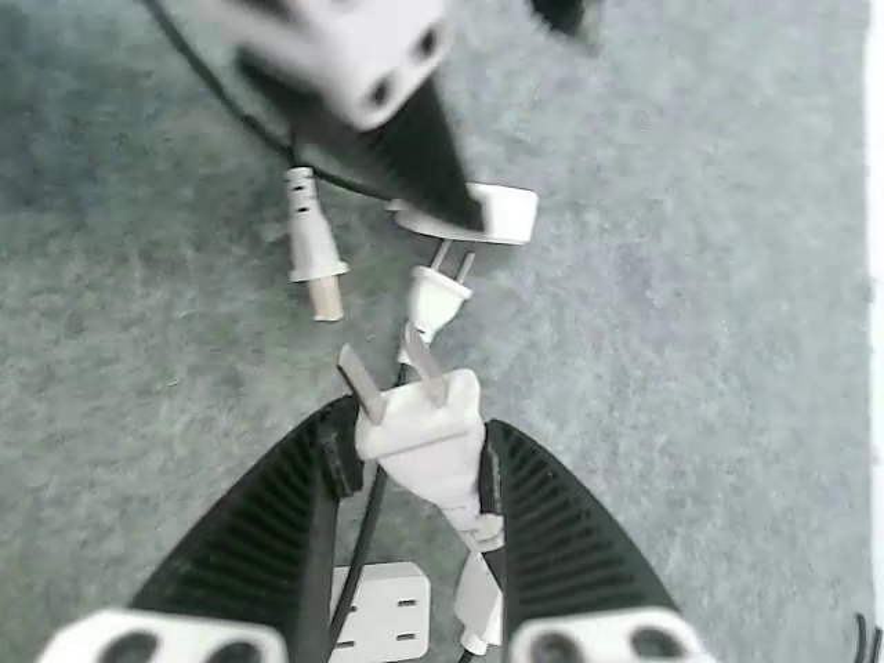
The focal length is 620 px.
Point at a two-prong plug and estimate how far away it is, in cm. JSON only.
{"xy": [413, 428], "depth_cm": 11.8}
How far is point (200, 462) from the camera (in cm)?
21.1
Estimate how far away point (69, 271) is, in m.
0.191
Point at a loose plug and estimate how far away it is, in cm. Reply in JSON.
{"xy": [316, 249], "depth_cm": 21.2}
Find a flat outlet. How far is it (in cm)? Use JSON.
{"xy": [376, 608], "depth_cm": 21.8}
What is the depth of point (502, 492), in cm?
10.9
